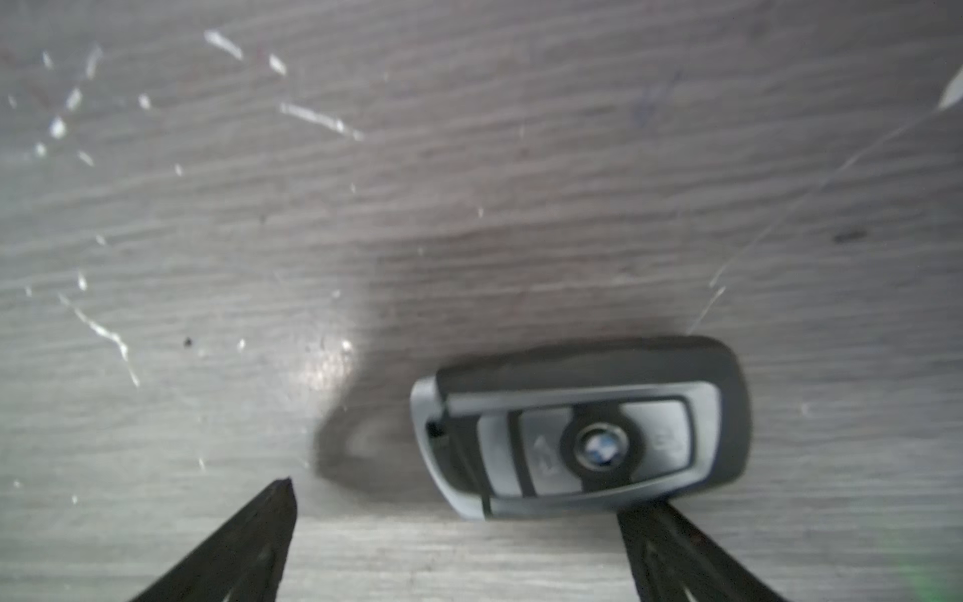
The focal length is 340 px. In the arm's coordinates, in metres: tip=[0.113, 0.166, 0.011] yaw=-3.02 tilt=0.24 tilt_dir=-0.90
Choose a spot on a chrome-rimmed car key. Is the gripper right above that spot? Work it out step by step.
Chrome-rimmed car key: pixel (613, 425)
Where the gripper would land: (470, 495)
Error right in the picture ≈ 0.033 m
Error up in the picture ≈ 0.030 m
Picture right, in the arm's axes = (cos(yaw), sin(yaw)) = (cos(-3.02), sin(-3.02)) = (-0.993, -0.121)
Picture up, in the arm's axes = (-sin(yaw), cos(yaw)) = (0.121, -0.993)
Move = error right × picture right + error up × picture up = 0.033 × (-0.993, -0.121) + 0.030 × (0.121, -0.993) = (-0.029, -0.034) m
Target = tip + move = (0.113, 0.166) + (-0.029, -0.034) = (0.084, 0.132) m
Distance to move = √((-0.029)² + (-0.034)²) = 0.045 m
Lined up (within 0.02 m)? 0.045 ≥ 0.02, so no
